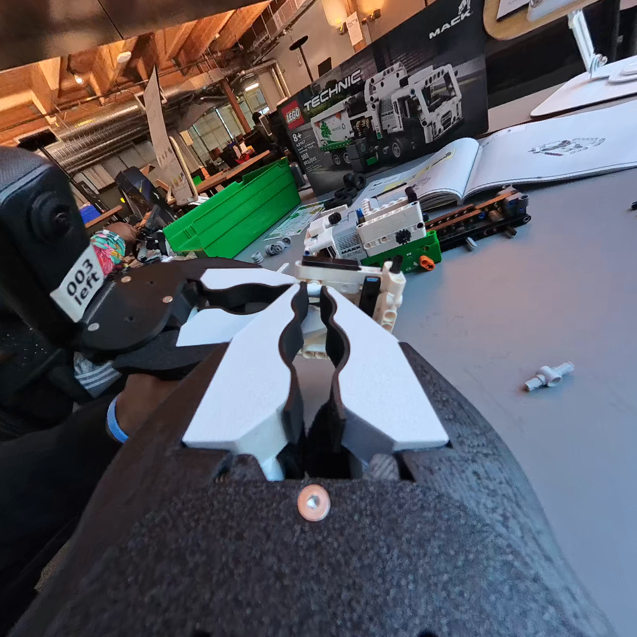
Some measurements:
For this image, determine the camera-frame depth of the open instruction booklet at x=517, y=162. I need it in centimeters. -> 31.0
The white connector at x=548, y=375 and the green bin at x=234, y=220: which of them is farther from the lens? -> green bin
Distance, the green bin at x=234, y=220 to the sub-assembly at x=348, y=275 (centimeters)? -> 48.5
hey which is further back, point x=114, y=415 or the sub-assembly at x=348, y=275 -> point x=114, y=415
